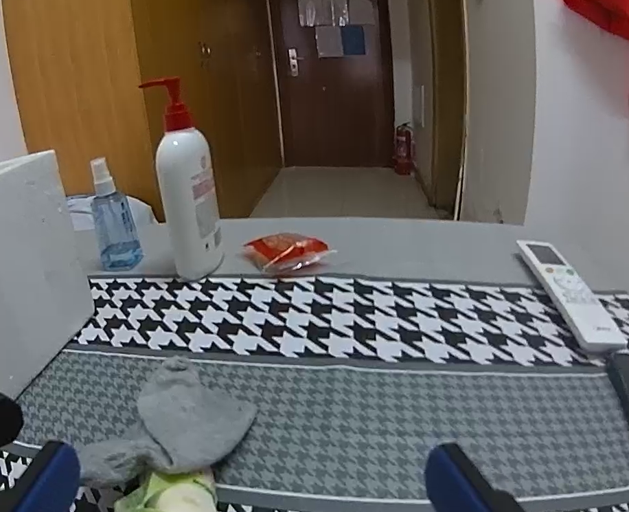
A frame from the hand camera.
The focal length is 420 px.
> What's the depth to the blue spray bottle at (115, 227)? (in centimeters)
42.4
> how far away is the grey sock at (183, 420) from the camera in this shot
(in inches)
8.1
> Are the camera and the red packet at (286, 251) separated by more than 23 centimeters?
yes
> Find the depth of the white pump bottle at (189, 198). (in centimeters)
37.3
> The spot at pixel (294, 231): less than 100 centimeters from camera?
yes
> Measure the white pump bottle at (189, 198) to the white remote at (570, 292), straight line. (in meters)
0.359
